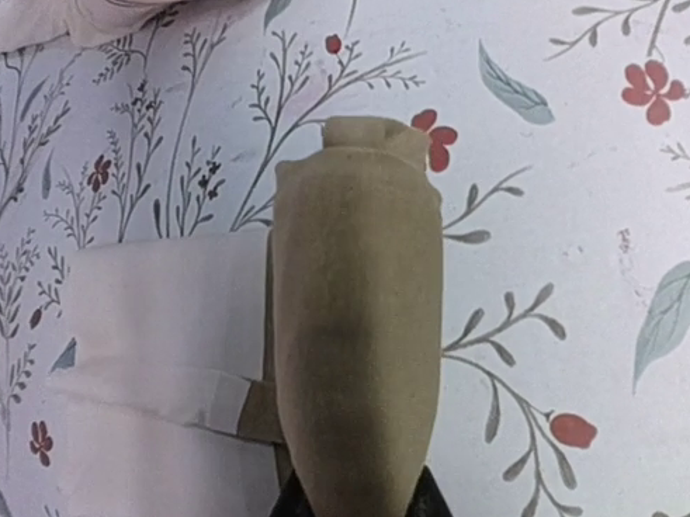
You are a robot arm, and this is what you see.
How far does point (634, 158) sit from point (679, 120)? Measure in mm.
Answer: 18 millimeters
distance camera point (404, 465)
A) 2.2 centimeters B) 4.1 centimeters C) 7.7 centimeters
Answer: C
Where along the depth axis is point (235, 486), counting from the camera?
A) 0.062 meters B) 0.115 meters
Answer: B
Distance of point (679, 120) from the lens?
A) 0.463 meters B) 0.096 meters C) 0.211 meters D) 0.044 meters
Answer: B
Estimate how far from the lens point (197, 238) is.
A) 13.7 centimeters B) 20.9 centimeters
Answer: A
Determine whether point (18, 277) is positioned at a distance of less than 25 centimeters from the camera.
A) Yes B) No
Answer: A
